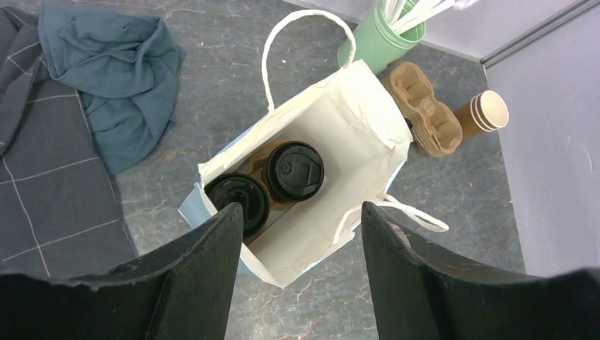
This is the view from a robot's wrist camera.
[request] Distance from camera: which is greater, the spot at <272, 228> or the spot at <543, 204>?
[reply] Looks like the spot at <543, 204>.
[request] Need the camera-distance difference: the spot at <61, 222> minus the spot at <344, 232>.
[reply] About 4.3 inches further away.
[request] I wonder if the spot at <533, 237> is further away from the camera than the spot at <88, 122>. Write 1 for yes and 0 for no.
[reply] 1
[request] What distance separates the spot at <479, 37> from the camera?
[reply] About 32.5 inches from the camera.
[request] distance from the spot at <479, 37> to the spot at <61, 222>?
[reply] Roughly 39.3 inches in a straight line.
